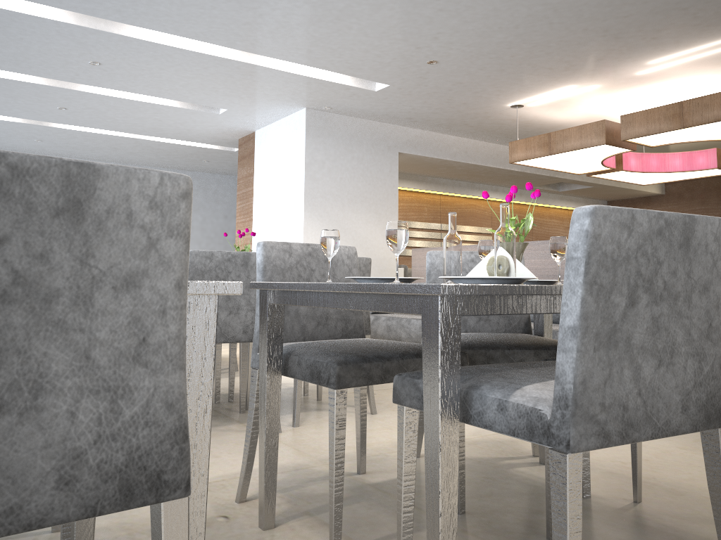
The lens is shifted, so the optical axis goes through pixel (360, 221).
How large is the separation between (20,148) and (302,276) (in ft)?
27.7

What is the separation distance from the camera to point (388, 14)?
4333 mm

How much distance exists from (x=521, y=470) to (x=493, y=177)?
7.16 m

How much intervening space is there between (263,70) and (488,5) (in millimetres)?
2180

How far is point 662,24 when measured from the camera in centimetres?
445

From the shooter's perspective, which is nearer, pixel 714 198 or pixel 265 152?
pixel 265 152

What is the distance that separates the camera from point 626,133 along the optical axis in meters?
5.39

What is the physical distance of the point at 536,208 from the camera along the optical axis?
10566 mm

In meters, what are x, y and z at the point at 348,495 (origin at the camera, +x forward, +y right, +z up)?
(1.87, -0.04, -0.82)

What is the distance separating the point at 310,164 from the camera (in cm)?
665

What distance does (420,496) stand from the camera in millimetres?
1860

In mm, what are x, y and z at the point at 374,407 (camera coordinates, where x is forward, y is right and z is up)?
(3026, 70, -907)

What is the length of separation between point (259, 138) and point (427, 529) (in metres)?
6.85

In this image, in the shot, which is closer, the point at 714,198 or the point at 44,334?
the point at 44,334

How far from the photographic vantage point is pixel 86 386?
664mm

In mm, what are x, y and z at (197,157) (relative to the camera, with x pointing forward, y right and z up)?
(9386, -2458, 965)

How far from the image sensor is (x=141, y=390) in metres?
0.70

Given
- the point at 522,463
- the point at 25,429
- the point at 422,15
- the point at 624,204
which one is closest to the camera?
the point at 25,429

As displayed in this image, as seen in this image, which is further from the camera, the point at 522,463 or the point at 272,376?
the point at 522,463

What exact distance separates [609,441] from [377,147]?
631 cm

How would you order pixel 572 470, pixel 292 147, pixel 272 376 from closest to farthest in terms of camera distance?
pixel 572 470, pixel 272 376, pixel 292 147

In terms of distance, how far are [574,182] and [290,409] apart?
735cm

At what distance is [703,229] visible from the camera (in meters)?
1.09
